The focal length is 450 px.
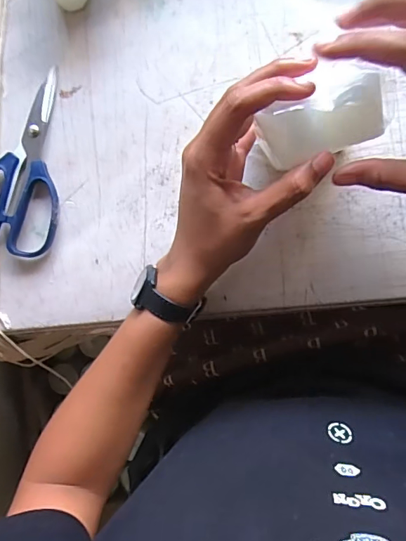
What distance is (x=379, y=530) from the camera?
0.22 meters

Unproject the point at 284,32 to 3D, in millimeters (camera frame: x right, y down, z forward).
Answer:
(68, -199, 374)

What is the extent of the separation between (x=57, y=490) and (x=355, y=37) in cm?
35.9

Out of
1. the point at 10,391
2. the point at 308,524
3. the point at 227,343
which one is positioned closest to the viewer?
the point at 308,524

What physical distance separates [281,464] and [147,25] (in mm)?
366

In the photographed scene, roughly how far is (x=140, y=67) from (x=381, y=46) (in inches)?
8.93

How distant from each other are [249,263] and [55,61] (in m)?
0.25

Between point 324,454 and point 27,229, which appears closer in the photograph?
point 324,454

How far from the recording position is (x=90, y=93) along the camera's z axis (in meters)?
0.40

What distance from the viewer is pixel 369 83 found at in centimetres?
25.8

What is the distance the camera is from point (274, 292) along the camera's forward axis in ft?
1.23

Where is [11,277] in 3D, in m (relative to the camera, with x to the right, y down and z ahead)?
(-0.175, 0.007, 0.406)

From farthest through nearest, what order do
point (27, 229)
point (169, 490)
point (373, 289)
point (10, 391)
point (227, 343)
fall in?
point (10, 391)
point (227, 343)
point (27, 229)
point (373, 289)
point (169, 490)

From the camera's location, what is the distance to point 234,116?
260mm

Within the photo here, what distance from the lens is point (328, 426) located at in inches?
13.10

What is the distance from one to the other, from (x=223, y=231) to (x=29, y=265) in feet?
0.67

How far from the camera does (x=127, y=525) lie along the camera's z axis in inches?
10.83

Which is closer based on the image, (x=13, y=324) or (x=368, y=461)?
(x=368, y=461)

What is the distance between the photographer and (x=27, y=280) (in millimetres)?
403

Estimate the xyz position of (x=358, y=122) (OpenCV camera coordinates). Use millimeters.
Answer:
(92, -88, 267)

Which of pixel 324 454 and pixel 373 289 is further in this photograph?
pixel 373 289

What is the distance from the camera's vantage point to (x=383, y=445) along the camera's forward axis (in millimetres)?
319

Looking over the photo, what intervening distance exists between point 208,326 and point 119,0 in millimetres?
324
